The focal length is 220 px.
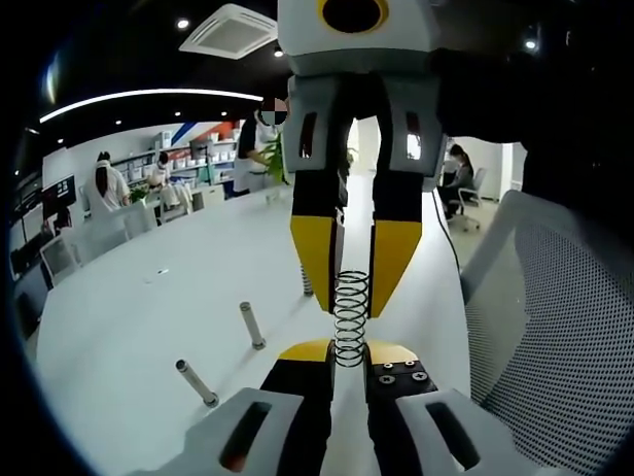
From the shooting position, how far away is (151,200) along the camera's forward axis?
183.7 centimetres

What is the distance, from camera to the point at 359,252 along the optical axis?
42.8 cm

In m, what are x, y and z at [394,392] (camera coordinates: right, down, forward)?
(0.026, 0.054, 0.058)

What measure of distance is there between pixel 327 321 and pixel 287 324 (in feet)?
0.16

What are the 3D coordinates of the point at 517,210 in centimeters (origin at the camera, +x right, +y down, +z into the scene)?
(26.1, -3.9, 19.3)

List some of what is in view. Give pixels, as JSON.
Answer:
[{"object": "thin coiled steel spring", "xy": [350, 312]}]

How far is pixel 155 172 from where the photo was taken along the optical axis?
2.39 metres

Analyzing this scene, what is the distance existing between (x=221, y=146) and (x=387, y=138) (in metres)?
4.32

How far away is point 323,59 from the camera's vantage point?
3.33 inches

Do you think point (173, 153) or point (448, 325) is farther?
point (173, 153)

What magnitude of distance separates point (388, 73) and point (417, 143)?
1.79 inches

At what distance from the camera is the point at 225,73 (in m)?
2.61

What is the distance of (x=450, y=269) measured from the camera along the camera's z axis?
1.086ft

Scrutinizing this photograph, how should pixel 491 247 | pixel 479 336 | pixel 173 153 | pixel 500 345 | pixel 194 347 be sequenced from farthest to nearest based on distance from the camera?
pixel 173 153
pixel 491 247
pixel 194 347
pixel 479 336
pixel 500 345

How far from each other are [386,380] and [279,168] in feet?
2.76

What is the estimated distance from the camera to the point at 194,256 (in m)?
0.47

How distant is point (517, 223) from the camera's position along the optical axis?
0.19 metres

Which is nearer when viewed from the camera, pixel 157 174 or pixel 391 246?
pixel 391 246
